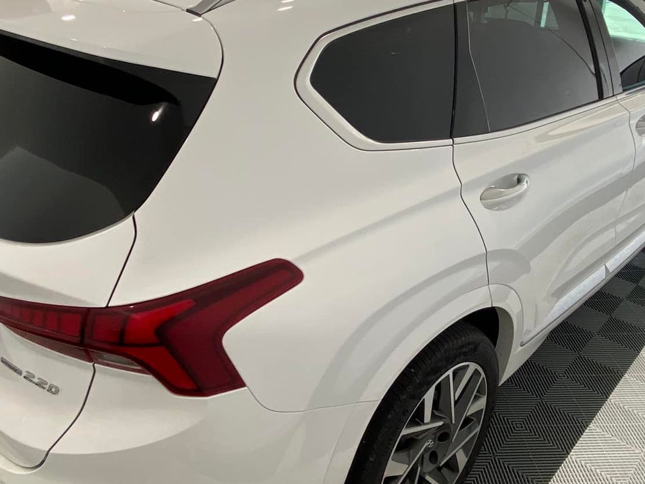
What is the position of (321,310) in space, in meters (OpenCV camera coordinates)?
(0.00, 0.11, 1.02)

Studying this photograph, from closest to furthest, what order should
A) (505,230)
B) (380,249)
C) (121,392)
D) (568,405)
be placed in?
(121,392), (380,249), (505,230), (568,405)

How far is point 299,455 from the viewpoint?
42.5 inches

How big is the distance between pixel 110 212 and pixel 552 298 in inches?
49.8

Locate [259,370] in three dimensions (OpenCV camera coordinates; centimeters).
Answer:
(-10, 20, 97)

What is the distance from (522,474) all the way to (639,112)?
1186mm

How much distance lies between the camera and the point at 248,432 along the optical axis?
993 millimetres

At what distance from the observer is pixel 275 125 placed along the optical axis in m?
1.03

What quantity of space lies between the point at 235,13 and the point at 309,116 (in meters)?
0.22

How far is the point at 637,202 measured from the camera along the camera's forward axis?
6.81 feet

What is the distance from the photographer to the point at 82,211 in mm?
949

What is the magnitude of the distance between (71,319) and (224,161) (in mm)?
323

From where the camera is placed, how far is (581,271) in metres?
1.86

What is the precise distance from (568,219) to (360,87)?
0.78 meters

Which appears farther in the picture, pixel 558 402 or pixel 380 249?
pixel 558 402

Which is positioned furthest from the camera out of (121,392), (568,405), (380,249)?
(568,405)

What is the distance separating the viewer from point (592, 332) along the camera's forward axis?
95.9 inches

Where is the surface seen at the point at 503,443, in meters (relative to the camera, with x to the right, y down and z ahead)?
(0.55, 0.61, 1.93)

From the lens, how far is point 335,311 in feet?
3.41

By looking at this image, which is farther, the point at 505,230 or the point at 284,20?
the point at 505,230

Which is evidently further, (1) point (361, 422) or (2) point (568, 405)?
(2) point (568, 405)

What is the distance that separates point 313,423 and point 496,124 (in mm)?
811

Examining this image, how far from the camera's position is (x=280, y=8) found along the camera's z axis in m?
1.09
